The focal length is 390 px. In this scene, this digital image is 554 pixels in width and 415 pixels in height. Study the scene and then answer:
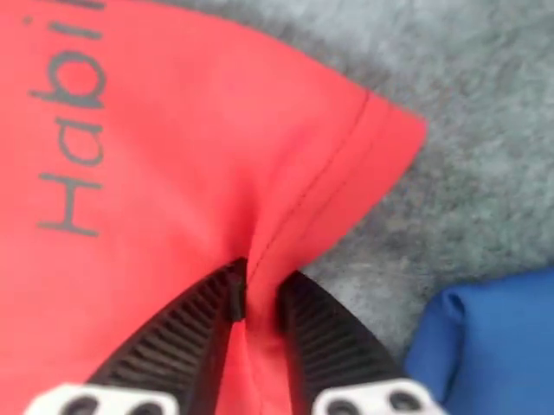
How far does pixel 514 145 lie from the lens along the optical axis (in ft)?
0.362

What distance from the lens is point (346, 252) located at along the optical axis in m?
0.121

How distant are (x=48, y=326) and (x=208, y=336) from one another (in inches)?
2.67

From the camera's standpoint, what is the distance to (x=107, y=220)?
0.114 metres

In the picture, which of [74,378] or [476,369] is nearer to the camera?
[476,369]

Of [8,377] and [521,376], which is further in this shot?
[8,377]

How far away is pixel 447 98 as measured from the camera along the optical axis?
0.346 feet

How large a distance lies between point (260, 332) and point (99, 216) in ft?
0.196

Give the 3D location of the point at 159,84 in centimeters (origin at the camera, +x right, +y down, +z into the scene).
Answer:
(-3.2, -3.1, 9.8)

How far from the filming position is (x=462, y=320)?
10.7 centimetres

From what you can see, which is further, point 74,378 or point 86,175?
point 74,378

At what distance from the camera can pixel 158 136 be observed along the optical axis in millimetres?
104

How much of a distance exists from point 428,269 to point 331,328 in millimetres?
44

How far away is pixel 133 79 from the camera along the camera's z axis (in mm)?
98

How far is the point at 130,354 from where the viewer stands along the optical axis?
0.278 feet

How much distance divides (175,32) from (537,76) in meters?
0.094

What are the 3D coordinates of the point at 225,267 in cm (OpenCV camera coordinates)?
(-1.8, 1.8, 11.8)

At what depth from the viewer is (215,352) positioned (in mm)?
96

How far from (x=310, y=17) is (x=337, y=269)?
72mm

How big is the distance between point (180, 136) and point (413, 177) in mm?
66

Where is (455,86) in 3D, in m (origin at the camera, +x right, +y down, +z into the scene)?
(0.045, -0.032, 0.105)
